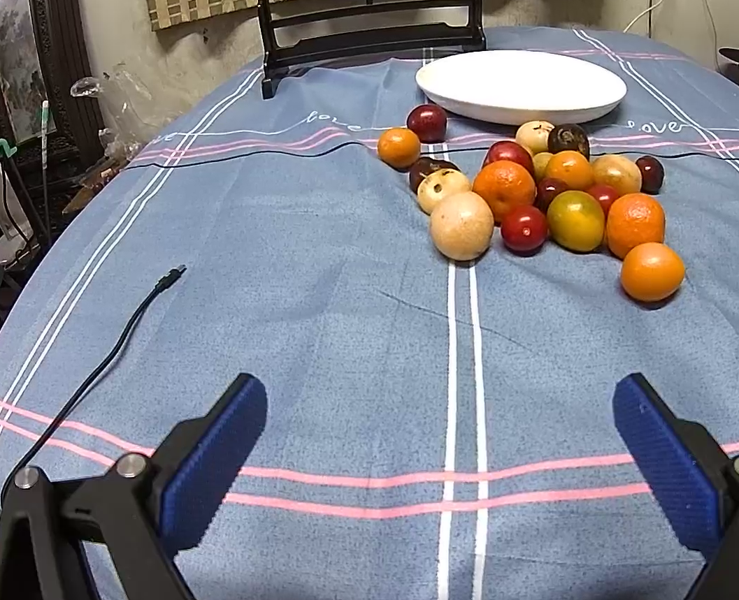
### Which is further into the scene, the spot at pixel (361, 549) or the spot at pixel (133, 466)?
spot at pixel (361, 549)

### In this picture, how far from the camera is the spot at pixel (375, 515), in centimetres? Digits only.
15.9

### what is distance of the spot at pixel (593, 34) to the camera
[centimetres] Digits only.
62.4

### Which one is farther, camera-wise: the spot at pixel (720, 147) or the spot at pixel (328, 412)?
spot at pixel (720, 147)

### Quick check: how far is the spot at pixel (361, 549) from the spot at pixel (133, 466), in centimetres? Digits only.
10.9

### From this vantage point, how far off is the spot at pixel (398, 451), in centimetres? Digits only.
17.8

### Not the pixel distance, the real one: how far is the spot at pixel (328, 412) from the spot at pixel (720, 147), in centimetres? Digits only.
45.9

